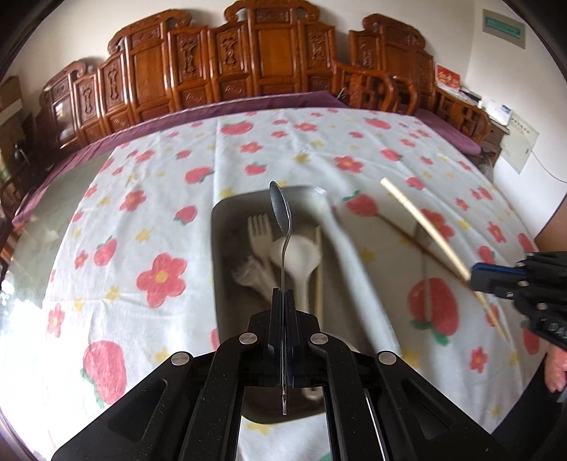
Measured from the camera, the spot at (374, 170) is 34.9 centimetres away.
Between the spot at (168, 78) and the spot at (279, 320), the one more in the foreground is the spot at (279, 320).
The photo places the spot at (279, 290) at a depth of 11.7 centimetres.
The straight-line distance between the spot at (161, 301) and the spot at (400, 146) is 54.0 centimetres.
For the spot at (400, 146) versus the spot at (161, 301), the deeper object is the spot at (400, 146).
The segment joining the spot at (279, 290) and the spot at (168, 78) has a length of 128.4 centimetres.
